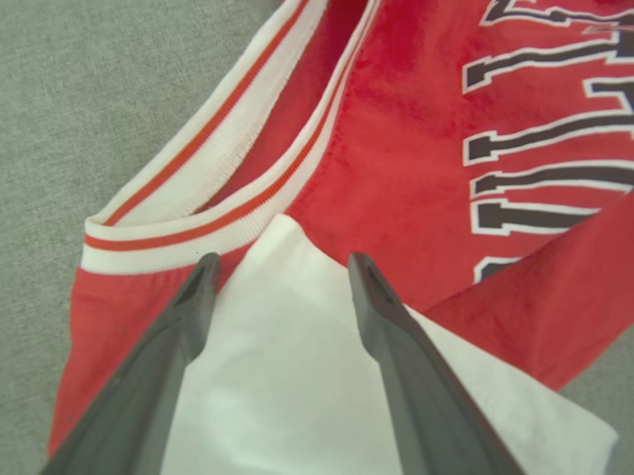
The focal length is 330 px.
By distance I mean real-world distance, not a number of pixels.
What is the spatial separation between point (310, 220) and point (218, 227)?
3.2 cm

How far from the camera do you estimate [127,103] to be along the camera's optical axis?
0.111m

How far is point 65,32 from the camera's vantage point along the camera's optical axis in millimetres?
110

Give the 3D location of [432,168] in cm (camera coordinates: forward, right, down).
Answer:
(12.1, 4.1, -2.5)

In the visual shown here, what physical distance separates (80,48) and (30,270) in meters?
0.085

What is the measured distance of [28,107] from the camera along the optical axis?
10.5 centimetres

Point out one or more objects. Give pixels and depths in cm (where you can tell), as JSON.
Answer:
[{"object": "white sleeve", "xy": [269, 362], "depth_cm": 11.1}, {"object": "striped collar band", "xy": [203, 165]}]

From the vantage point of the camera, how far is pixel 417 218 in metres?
0.116

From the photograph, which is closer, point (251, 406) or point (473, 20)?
point (251, 406)

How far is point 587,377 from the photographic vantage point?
145 mm

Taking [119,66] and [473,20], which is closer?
[119,66]

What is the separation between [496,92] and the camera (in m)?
0.125

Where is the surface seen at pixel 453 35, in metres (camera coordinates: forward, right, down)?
(0.128, 0.053, -0.079)

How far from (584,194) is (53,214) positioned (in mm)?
173

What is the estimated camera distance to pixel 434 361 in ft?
0.224

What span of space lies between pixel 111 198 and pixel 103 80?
4.5 centimetres

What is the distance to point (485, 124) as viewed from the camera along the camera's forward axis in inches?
4.89

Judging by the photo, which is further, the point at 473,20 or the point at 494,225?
the point at 473,20
